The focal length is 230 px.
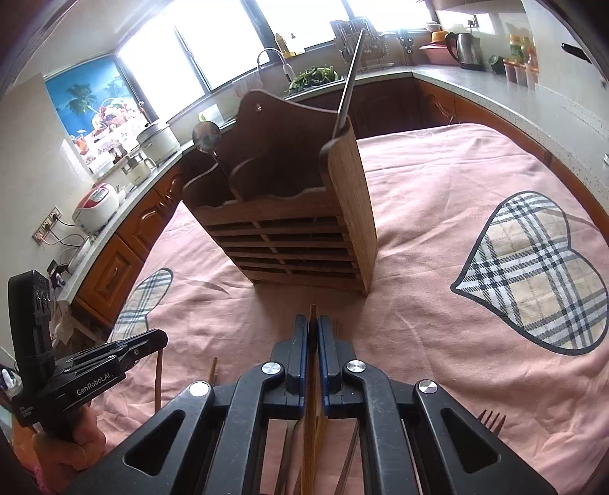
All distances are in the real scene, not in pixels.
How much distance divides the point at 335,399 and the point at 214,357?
0.198 metres

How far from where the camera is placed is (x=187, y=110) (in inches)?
58.72

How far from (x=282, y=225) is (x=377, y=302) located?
0.351 ft

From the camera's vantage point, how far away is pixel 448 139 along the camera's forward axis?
33.6cm

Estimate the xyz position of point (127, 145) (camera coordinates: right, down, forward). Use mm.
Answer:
(-1549, -988, 1359)

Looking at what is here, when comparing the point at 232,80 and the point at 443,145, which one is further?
the point at 232,80

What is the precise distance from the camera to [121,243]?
2.767 feet

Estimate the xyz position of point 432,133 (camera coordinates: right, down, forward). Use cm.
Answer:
(24.4, -25.4, 36.8)

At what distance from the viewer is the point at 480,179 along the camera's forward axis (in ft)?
0.800

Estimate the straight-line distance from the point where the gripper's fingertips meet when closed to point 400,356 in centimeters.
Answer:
8.6

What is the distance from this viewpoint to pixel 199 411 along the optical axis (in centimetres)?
5.0

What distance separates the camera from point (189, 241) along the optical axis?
0.403 m

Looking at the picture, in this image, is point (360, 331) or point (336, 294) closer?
point (360, 331)

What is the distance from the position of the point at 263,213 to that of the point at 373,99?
1.136 metres

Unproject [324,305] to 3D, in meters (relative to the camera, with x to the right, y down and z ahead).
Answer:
(0.014, 0.042, 0.219)

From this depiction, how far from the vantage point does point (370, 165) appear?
0.353m

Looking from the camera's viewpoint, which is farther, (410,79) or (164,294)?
(410,79)

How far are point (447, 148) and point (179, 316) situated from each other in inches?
19.46

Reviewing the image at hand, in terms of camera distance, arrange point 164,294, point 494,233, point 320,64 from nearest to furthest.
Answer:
point 494,233
point 164,294
point 320,64

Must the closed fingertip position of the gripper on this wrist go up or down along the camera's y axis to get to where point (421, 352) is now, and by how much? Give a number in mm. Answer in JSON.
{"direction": "down", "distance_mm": 34}

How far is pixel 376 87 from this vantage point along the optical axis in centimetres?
87.4

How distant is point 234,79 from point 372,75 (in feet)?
4.017

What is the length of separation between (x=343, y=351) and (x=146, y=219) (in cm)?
127.9

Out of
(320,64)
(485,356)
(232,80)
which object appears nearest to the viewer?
(485,356)

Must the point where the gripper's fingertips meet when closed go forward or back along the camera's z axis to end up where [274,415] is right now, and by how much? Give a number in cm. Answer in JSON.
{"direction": "back", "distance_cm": 6.6}

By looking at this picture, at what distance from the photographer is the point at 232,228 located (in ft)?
0.650

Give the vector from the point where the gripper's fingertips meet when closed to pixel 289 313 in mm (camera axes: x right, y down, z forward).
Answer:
(-21, 15, 98)
